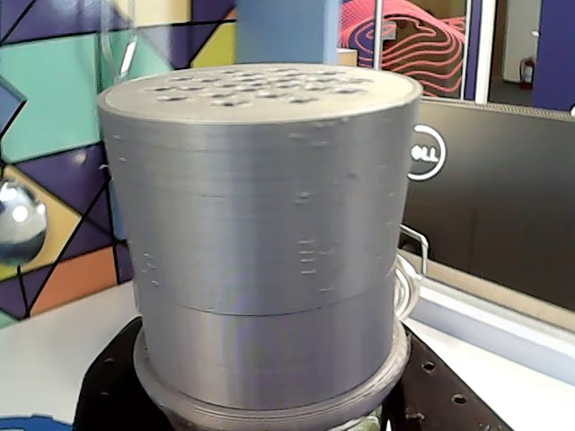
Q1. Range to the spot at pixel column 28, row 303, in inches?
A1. 10.0 inches.

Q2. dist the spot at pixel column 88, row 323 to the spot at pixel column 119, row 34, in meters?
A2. 0.128 meters.

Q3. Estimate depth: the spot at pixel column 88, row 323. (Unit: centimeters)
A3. 25.6 centimeters.

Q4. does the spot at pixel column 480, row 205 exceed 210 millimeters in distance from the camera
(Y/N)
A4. Y.

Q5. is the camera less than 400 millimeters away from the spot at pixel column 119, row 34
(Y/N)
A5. Y.

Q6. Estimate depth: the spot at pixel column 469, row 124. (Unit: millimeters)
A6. 509 millimeters.

